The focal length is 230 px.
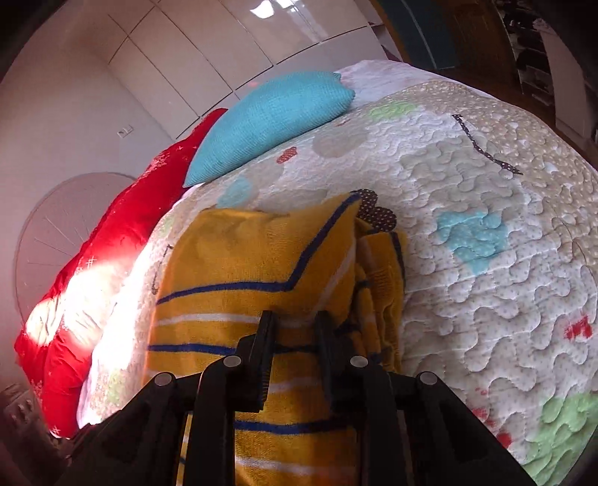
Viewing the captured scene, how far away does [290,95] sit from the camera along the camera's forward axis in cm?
34.8

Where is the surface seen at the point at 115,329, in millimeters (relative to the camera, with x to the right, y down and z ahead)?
(-429, 172, 404)

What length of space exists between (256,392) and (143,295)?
44.9 centimetres

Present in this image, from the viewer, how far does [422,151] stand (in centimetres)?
19.4

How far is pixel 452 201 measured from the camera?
14.9cm

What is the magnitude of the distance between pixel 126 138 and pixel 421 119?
2.179m

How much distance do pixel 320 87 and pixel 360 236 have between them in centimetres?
34.4

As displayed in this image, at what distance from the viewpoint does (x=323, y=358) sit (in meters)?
0.081

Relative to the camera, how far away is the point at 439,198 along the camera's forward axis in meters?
0.159

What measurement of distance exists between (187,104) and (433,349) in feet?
7.687

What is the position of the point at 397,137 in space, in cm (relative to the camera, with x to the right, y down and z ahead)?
(12.2, -14.3, 22.7)

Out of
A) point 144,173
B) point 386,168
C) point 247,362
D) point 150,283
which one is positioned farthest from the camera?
point 144,173

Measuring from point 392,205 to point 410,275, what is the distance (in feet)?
0.243

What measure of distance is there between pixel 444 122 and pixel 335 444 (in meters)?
0.310

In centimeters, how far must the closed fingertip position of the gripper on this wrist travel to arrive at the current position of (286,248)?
4.2

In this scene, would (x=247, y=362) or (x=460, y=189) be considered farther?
(x=460, y=189)

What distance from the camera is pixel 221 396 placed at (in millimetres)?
59

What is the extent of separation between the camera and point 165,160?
0.704 meters

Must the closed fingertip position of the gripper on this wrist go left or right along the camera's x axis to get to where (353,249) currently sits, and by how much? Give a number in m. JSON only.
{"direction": "right", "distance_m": 0.031}

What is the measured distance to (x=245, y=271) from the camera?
0.133m

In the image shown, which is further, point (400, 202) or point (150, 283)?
point (150, 283)

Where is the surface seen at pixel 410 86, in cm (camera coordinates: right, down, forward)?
(25.2, -37.2, 34.7)

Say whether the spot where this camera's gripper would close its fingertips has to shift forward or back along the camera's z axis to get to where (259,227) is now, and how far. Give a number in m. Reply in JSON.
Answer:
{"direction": "forward", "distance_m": 0.030}

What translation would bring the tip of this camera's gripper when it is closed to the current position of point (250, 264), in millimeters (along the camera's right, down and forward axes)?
(-27, -33, 6)

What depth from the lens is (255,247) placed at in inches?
5.61

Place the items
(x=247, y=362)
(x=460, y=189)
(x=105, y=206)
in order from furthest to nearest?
(x=105, y=206)
(x=460, y=189)
(x=247, y=362)

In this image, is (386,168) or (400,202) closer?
(400,202)
